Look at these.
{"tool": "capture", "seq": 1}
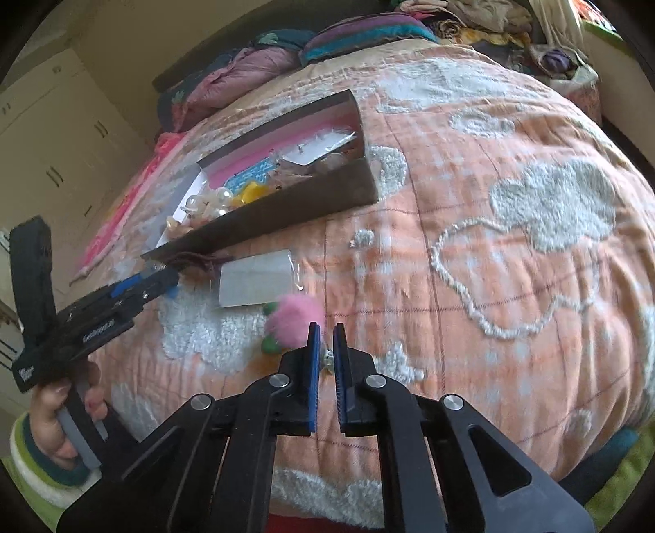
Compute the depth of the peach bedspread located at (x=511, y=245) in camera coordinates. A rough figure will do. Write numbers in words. one hundred thirty-three millimetres
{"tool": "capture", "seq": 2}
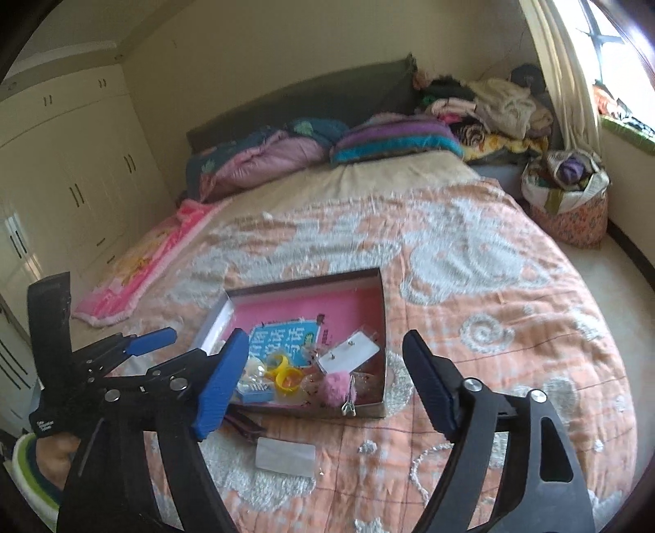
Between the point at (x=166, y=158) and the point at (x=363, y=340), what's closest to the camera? the point at (x=363, y=340)
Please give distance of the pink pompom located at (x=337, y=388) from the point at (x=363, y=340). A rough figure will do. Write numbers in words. seventy-six millimetres
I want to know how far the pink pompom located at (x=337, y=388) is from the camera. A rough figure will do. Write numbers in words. two hundred twenty-four millimetres
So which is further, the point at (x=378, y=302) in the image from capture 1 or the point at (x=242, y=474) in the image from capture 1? the point at (x=378, y=302) in the image from capture 1
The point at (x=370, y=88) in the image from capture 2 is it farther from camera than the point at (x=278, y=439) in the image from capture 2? yep
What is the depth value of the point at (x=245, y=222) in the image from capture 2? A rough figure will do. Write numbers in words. eight hundred forty-seven millimetres
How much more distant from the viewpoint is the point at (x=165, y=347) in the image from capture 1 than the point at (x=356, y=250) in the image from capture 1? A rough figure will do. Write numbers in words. thirty millimetres
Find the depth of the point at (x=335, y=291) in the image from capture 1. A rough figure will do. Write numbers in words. one hundred seventy millimetres
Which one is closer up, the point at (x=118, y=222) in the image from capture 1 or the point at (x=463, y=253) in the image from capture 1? the point at (x=463, y=253) in the image from capture 1
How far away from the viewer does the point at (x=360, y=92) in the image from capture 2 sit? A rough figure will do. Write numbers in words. one thousand six hundred two millimetres
